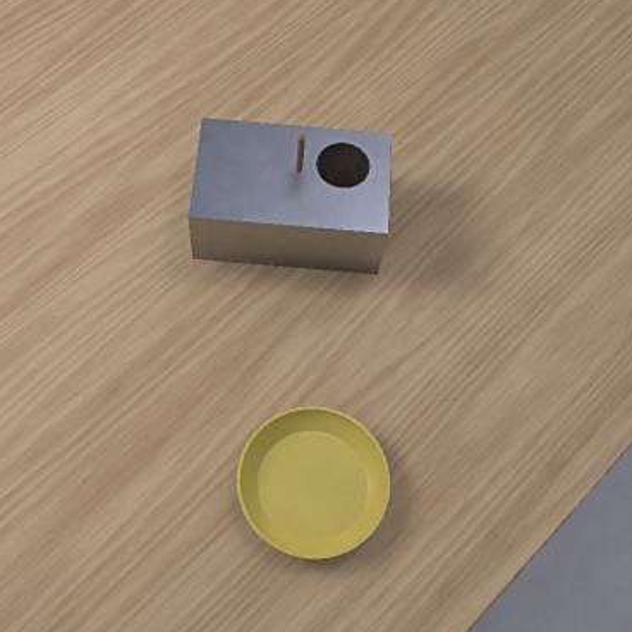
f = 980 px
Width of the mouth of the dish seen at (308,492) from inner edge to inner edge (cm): 11
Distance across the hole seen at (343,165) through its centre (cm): 4
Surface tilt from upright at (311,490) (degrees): 90
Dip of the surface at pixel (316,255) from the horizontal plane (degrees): 90
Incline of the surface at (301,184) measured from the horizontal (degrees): 0
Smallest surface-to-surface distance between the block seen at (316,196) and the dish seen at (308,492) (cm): 12
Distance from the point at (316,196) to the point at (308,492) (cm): 22
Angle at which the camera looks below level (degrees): 66
